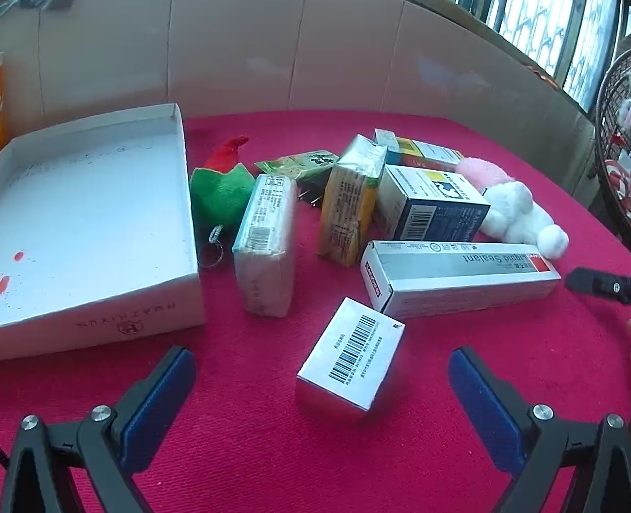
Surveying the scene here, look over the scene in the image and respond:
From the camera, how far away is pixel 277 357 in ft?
0.498

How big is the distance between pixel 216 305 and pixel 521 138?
3.966 ft

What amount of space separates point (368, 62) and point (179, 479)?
59.6 centimetres

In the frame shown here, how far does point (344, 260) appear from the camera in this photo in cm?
20.6

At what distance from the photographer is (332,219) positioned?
190mm

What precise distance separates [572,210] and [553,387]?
1.428 ft

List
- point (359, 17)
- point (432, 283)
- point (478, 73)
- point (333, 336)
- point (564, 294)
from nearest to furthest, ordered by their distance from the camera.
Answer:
point (333, 336), point (432, 283), point (564, 294), point (359, 17), point (478, 73)

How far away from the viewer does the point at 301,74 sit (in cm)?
42.5

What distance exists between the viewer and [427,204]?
204 mm

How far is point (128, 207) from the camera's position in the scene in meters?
0.211

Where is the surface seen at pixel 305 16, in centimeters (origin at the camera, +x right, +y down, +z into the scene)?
(-1.8, -36.7, 35.5)

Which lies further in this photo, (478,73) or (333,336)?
(478,73)

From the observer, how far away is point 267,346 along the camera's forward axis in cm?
15.6

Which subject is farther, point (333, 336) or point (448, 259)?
point (448, 259)

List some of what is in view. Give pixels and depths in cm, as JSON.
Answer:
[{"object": "small barcode box", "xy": [350, 359], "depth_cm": 12.7}, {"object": "white tray", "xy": [81, 202], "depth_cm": 20.7}, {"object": "red worktop", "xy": [277, 467], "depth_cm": 11.0}]

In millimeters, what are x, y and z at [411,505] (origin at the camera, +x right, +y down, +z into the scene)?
(44, 116, 100)

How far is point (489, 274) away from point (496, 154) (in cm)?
47.7

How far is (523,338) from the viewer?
180mm
